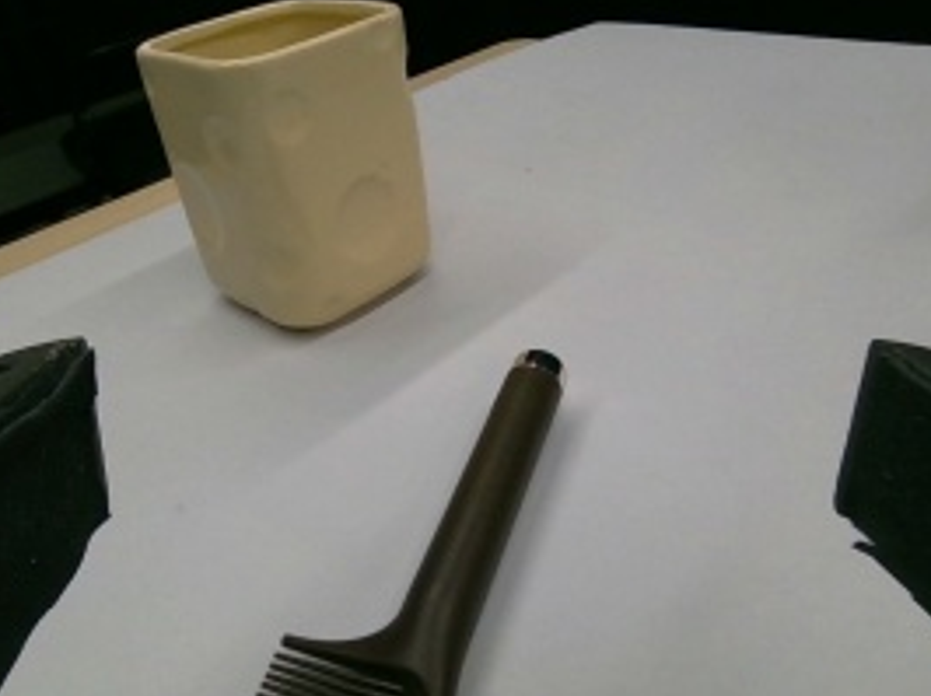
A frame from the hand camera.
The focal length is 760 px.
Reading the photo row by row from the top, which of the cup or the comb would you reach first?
The cup
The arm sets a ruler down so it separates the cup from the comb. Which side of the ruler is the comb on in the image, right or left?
Right
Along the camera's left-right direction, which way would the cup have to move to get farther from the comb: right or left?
Left
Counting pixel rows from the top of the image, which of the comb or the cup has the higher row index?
The comb
